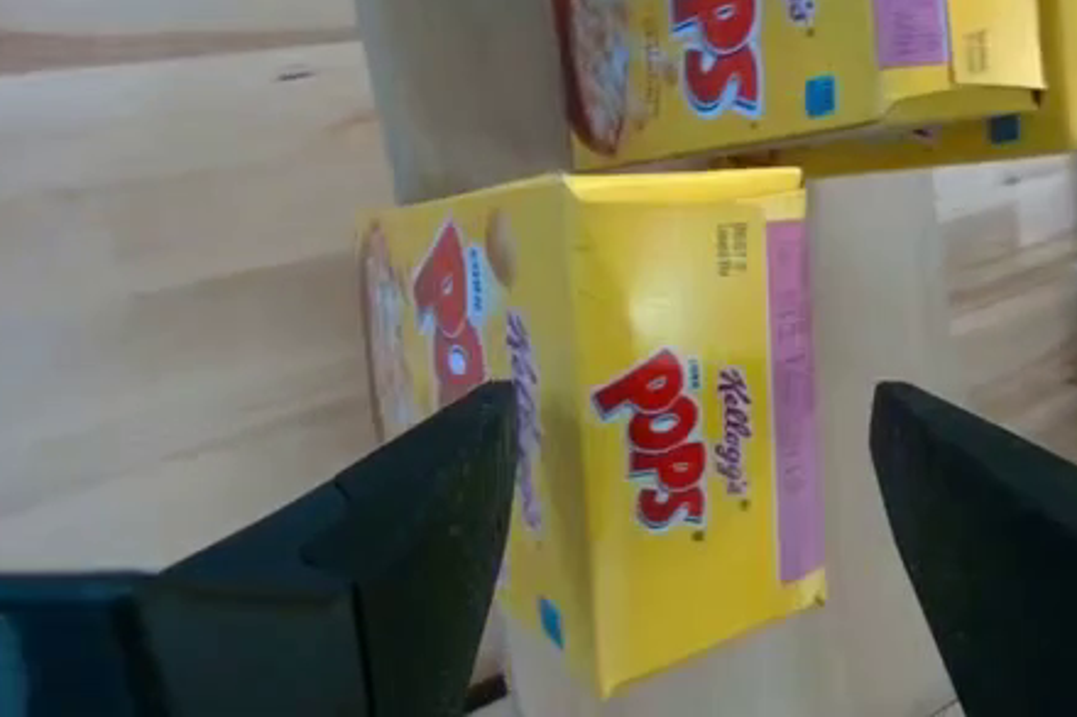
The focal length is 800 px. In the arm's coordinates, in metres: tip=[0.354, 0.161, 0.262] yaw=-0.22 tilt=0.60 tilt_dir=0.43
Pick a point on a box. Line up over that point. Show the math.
Box: pixel (618, 412)
Going straight down, the gripper lands at: (700, 420)
Gap right in the picture ≈ -0.013 m
Gap up in the picture ≈ 0.002 m
Picture right, in the arm's axes = (cos(yaw), sin(yaw)) = (cos(-0.22), sin(-0.22)) = (0.976, -0.218)
Picture up, in the arm's axes = (-sin(yaw), cos(yaw)) = (0.218, 0.976)
Move = gap right × picture right + gap up × picture up = -0.013 × (0.976, -0.218) + 0.002 × (0.218, 0.976) = (-0.012, 0.005) m
Goal = tip + move = (0.354, 0.161) + (-0.012, 0.005) = (0.342, 0.166) m
Length of the move = √((-0.012)² + 0.005²) = 0.013 m
Lined up before moving (within 0.02 m)? 0.013 < 0.02, so yes
